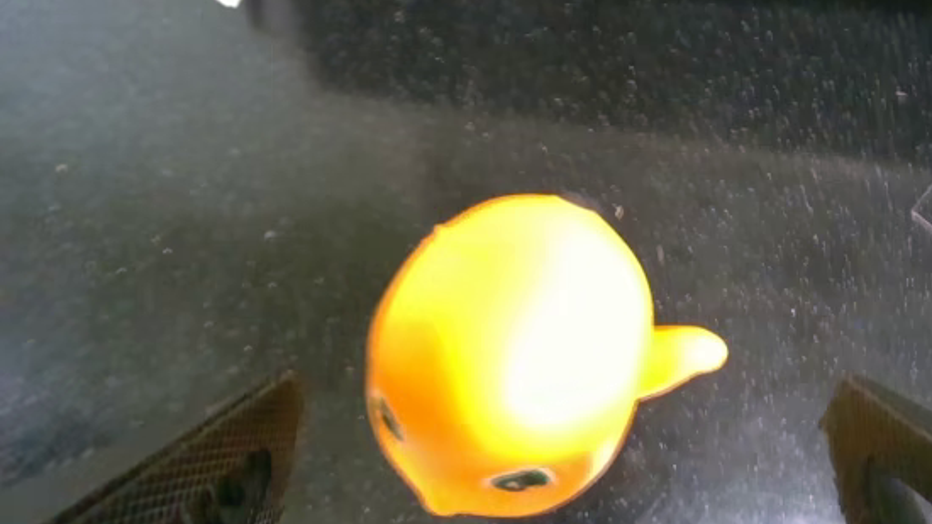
Before approaching the orange rubber duck seen at (512, 353), how far must I move horizontally and vertically to be lined up, in meters? Leave out the unit. Count right and up as positive.
Answer:
-0.004, +0.013
How far forward until the jaws are level with the orange rubber duck seen at (512, 353), in meters? Leave out the unit.
Answer:
0.009
